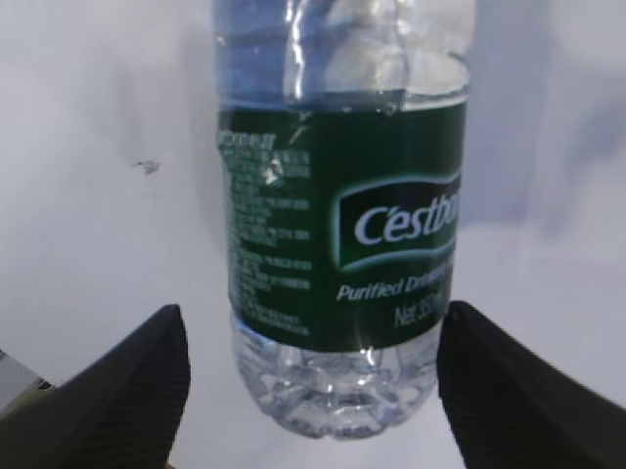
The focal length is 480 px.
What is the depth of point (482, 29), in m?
0.14
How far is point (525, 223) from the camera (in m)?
0.16
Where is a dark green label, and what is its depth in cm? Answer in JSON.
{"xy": [342, 199], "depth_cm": 9.8}
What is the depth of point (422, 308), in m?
0.11
